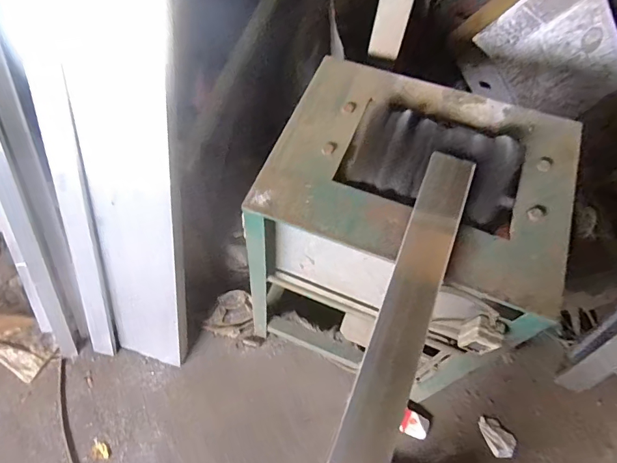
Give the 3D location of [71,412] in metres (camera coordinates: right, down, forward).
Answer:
(-0.773, 0.589, 1.261)

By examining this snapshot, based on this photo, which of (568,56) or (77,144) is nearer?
(77,144)

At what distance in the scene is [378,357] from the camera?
67.1 cm

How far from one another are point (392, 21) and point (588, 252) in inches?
38.85

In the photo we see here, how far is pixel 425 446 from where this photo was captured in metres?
1.330

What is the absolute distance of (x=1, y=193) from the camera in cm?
99.0

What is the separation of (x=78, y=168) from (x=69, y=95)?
0.174 metres

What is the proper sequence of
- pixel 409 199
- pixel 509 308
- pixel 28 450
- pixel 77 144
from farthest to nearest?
pixel 28 450
pixel 77 144
pixel 409 199
pixel 509 308

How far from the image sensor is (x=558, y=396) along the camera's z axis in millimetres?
1454

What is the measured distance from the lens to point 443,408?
1.388 meters

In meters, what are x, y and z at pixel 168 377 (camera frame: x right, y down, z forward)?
(-0.472, 0.491, 1.346)

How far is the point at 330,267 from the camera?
1022mm

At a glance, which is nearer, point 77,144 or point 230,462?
point 77,144

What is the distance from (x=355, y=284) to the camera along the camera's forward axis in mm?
1032

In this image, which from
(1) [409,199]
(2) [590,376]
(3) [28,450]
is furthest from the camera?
(2) [590,376]

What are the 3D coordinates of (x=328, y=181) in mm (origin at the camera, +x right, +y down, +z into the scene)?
(36, -103, 893)

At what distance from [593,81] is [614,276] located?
705 mm

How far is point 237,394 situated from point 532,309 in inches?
37.31

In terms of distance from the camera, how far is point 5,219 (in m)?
1.032

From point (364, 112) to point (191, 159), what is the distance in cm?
56.9

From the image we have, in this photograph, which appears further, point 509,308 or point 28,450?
point 28,450

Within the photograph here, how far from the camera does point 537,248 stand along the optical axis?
32.33 inches

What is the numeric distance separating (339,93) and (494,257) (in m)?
0.501
